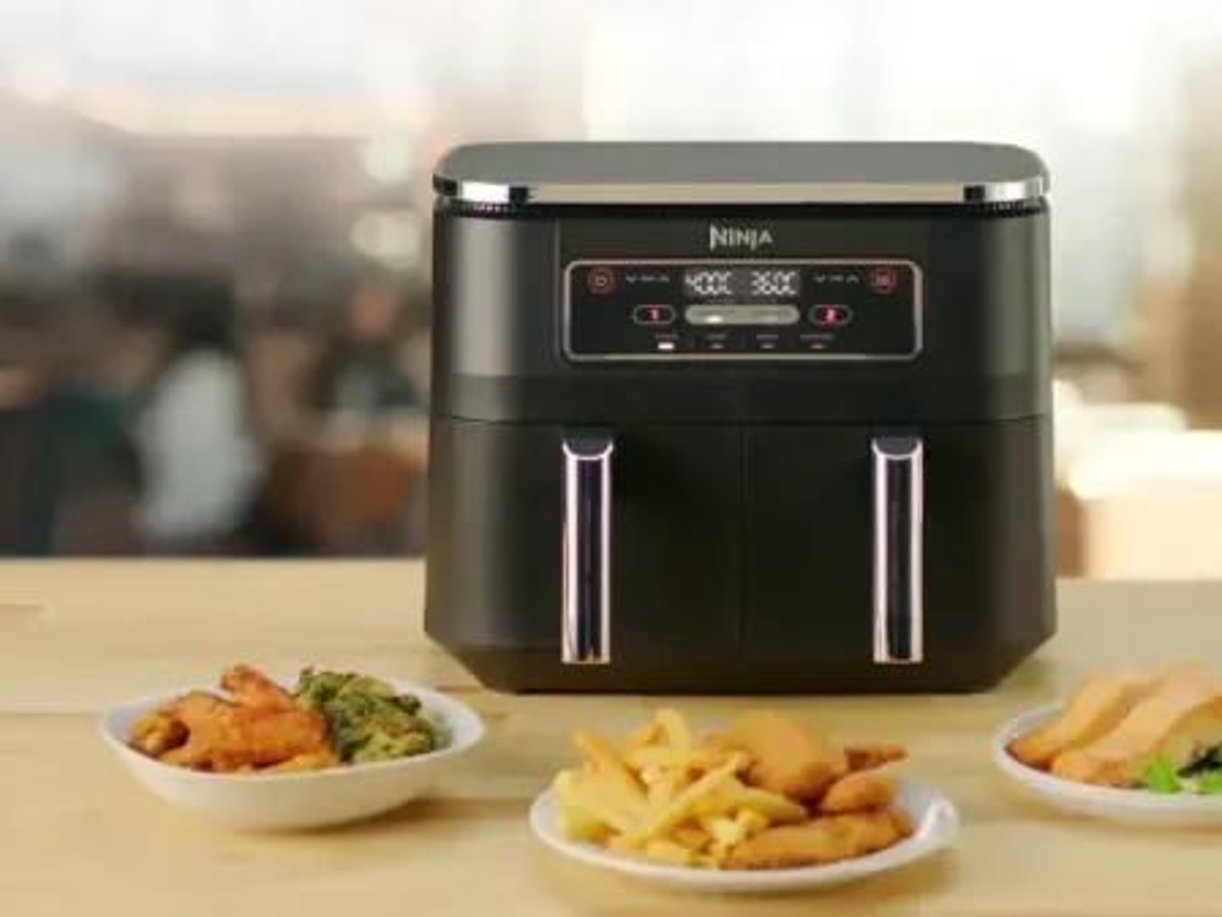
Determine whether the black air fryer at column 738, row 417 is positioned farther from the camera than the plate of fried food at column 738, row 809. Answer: yes
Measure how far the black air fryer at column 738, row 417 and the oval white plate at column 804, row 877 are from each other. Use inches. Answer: around 19.8 in
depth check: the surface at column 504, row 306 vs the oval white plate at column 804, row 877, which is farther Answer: the surface at column 504, row 306
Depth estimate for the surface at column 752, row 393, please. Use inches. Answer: around 101.9 in
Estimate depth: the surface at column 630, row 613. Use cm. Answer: around 260.9 cm
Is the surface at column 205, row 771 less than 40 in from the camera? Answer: no
